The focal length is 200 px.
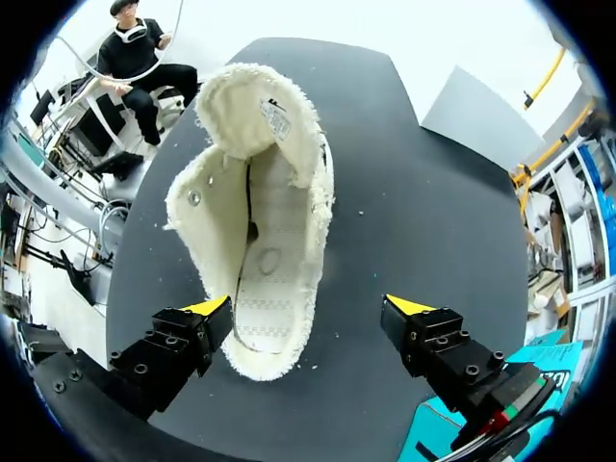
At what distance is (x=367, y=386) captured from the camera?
6.00 inches

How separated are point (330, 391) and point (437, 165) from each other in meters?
0.326

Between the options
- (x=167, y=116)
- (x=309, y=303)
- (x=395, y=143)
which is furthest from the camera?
(x=167, y=116)

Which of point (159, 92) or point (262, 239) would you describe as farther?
point (159, 92)

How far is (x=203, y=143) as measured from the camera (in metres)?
0.232

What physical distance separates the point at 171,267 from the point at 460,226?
1.170 feet

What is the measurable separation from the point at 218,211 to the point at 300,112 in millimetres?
92

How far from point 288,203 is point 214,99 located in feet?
0.427

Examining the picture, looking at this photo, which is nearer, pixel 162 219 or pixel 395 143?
pixel 162 219

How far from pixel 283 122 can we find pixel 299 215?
0.343 ft

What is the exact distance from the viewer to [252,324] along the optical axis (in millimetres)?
158

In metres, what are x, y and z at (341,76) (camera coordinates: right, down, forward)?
(0.064, -0.302, 0.317)

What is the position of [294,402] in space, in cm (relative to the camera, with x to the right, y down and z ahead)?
(-1.4, 16.7, 14.3)

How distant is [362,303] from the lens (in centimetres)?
18.3

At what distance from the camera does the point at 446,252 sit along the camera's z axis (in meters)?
0.208

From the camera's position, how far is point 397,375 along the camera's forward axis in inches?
6.18

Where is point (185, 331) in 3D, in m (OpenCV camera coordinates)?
(-0.049, 0.040, 0.062)

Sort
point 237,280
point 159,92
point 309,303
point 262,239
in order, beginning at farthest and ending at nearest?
point 159,92
point 262,239
point 237,280
point 309,303

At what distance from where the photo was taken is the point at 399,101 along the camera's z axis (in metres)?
0.305

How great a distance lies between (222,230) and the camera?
144 mm

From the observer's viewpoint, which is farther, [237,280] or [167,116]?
[167,116]

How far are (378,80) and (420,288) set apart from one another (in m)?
0.404

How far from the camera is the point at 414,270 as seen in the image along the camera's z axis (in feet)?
0.649
